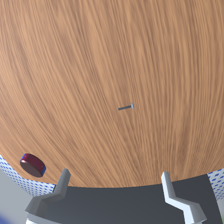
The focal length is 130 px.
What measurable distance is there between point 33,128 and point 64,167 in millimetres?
144

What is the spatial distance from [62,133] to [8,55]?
0.627 feet

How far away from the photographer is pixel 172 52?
0.499 ft

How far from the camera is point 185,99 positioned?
0.609 ft

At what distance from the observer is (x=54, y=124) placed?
24.9 centimetres

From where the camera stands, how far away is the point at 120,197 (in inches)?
21.11

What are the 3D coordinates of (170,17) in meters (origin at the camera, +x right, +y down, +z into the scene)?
(0.072, -0.123, 0.127)

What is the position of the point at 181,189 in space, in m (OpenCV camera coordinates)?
(0.310, 0.357, 0.470)

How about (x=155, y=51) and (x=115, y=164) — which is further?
(x=115, y=164)

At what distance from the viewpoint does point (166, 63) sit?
0.16 metres

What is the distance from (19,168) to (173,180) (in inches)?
22.39

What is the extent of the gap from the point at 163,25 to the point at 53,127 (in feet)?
0.86

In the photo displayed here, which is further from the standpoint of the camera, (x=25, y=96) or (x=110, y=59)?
(x=25, y=96)

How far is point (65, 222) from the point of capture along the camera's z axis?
46.7cm

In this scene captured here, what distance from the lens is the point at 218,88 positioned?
165 millimetres

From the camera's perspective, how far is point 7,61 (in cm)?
18.6
